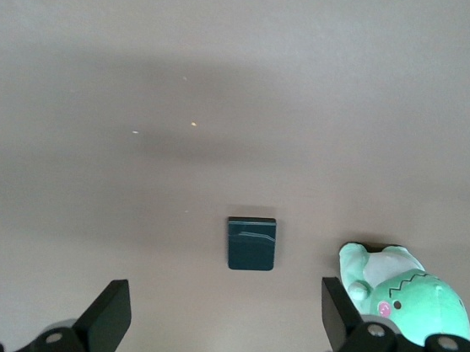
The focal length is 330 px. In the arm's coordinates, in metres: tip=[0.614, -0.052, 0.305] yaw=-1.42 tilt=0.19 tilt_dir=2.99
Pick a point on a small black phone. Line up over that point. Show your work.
Small black phone: pixel (251, 243)
Where the gripper would land: (249, 145)
Gap right in the image ≈ 0.001 m
Gap up in the image ≈ -0.150 m
Image right, in the arm's axes = (cos(yaw), sin(yaw)) = (cos(-1.42), sin(-1.42)) = (0.150, -0.989)
Image up, in the arm's axes = (-sin(yaw), cos(yaw)) = (0.989, 0.150)
Move = gap right · image right + gap up · image up = 0.001 · (0.150, -0.989) + (-0.150) · (0.989, 0.150) = (-0.148, -0.023) m
New position = tip + move = (0.614, -0.052) + (-0.148, -0.023) = (0.466, -0.075) m
Distance to move = √((-0.148)² + (-0.023)²) = 0.150 m
Lined up already (within 0.02 m)? 0.150 ≥ 0.02, so no
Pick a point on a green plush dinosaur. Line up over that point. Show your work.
Green plush dinosaur: pixel (407, 299)
Where the gripper would land: (249, 145)
Gap right in the image ≈ 0.173 m
Gap up in the image ≈ -0.135 m
Image right, in the arm's axes = (cos(yaw), sin(yaw)) = (cos(-1.42), sin(-1.42)) = (0.150, -0.989)
Image up, in the arm's axes = (-sin(yaw), cos(yaw)) = (0.989, 0.150)
Move = gap right · image right + gap up · image up = 0.173 · (0.150, -0.989) + (-0.135) · (0.989, 0.150) = (-0.108, -0.191) m
New position = tip + move = (0.614, -0.052) + (-0.108, -0.191) = (0.506, -0.243) m
Distance to move = √((-0.108)² + (-0.191)²) = 0.219 m
Lined up already (within 0.02 m)? 0.219 ≥ 0.02, so no
